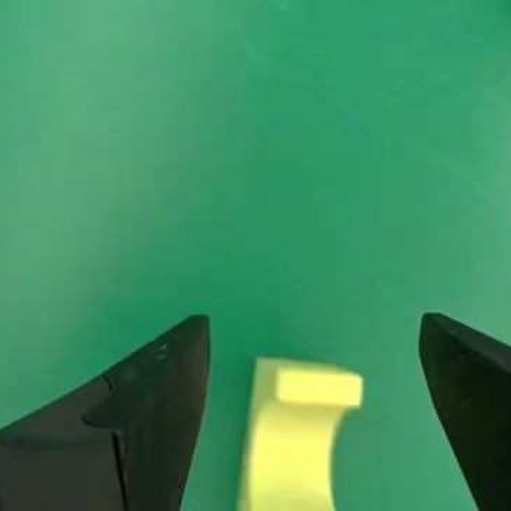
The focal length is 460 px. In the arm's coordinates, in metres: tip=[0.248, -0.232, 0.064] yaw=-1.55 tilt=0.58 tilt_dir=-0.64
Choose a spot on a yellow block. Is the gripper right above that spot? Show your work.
Yellow block: at (294, 432)
Spot straight below the gripper: (232, 327)
Gap right in the image ~ 0.014 m
Gap up in the image ~ -0.033 m
Image right, in the arm's axes = (cos(yaw), sin(yaw)) = (cos(-1.55), sin(-1.55)) = (0.021, -1.000)
Image up, in the arm's axes = (-sin(yaw), cos(yaw)) = (1.000, 0.021)
Move = gap right * image right + gap up * image up = 0.014 * (0.021, -1.000) + (-0.033) * (1.000, 0.021) = (-0.033, -0.015) m
Target = tip + move = (0.248, -0.232) + (-0.033, -0.015) = (0.215, -0.247) m
Length of the move = sqrt((-0.033)**2 + (-0.015)**2) = 0.036 m
Lined up (within 0.02 m)? 0.036 >= 0.02, so no
